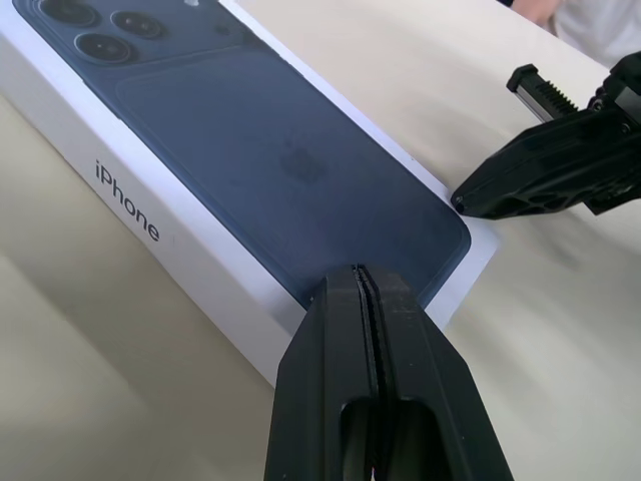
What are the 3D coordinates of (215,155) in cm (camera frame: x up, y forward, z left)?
(2.6, 11.5, 3.1)

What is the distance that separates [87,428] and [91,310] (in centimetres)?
3.2

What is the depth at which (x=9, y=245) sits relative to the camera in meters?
0.11

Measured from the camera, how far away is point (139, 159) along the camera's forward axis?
0.11 meters

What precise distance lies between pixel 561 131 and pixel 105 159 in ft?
0.52

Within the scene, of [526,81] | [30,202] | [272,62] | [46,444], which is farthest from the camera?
[526,81]

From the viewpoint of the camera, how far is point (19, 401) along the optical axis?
95 mm

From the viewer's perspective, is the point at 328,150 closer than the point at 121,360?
No

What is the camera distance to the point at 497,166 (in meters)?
0.14

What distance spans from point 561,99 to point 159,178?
0.671 ft

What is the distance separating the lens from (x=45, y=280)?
11.2 centimetres

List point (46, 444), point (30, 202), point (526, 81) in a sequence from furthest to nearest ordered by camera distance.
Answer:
point (526, 81), point (30, 202), point (46, 444)

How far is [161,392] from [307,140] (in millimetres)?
90

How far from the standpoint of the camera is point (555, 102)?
0.20 metres

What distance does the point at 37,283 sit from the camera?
111mm

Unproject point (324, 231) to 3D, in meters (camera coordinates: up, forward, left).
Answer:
(0.004, 0.114, -0.001)

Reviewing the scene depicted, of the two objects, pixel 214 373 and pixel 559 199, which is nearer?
pixel 214 373

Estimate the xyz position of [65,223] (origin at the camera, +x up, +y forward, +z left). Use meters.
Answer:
(0.007, 0.122, 0.080)

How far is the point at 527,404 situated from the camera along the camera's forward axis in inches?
5.63

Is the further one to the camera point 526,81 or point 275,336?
point 526,81

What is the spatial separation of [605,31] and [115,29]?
3.283 ft

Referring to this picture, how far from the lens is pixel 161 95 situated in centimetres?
12.1

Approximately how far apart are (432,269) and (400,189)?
32 mm
